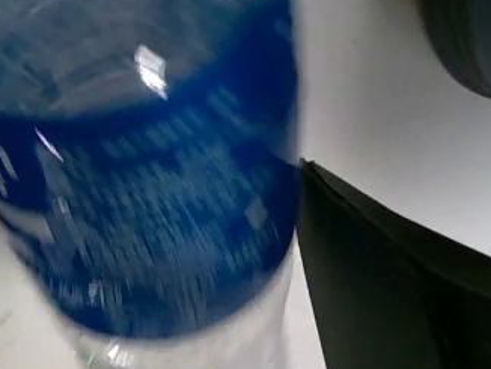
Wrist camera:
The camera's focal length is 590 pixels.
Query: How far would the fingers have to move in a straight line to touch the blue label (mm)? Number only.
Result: 46
